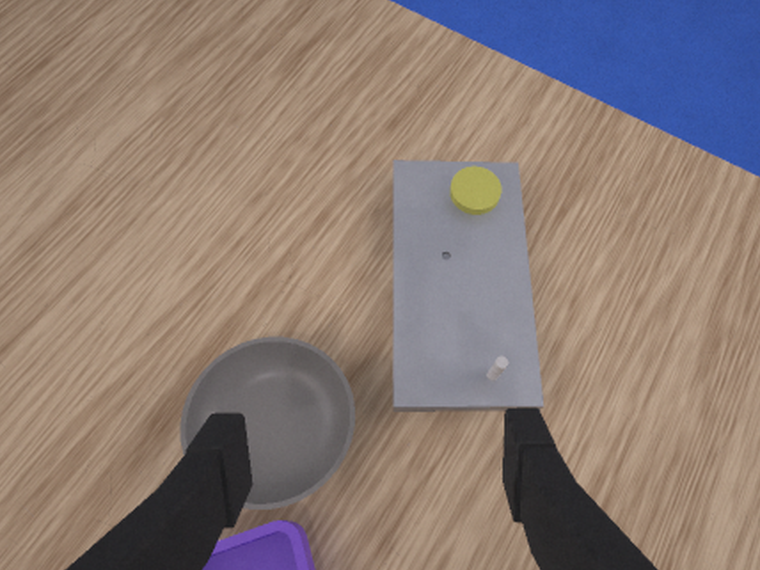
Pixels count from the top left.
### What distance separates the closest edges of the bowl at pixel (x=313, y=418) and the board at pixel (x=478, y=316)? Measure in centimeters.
2.4

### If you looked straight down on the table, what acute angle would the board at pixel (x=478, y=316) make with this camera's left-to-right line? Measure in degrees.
89

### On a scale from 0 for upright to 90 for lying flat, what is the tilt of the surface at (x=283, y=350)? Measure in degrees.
38

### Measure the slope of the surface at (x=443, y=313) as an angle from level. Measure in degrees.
0

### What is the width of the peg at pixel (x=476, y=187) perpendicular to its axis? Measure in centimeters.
3.5

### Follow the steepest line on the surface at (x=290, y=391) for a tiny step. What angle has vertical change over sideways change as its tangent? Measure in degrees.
2

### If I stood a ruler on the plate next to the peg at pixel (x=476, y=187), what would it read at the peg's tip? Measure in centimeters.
0.7

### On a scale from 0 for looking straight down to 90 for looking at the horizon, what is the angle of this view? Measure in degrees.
24

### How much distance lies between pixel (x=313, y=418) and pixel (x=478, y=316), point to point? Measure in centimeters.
12.1

